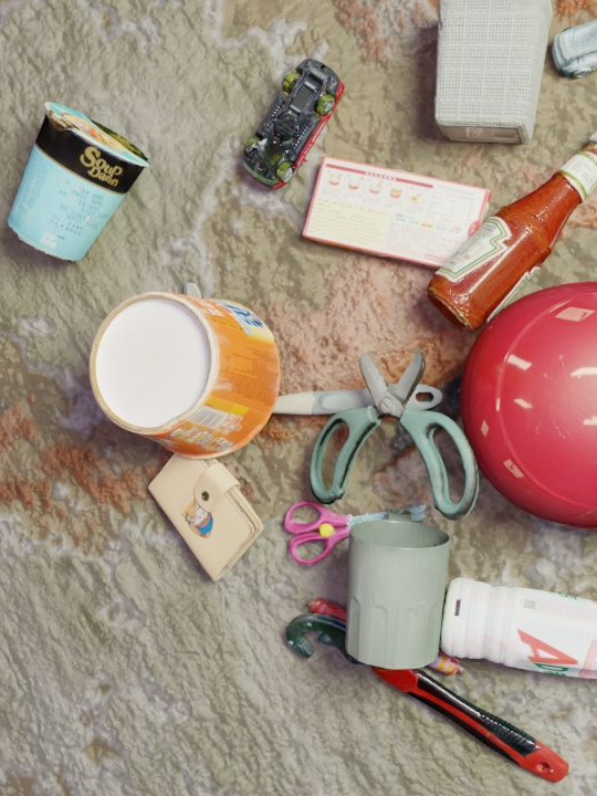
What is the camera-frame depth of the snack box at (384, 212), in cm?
91.4
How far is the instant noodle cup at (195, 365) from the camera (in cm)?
88.8
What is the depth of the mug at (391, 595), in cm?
86.0
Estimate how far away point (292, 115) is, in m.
0.910
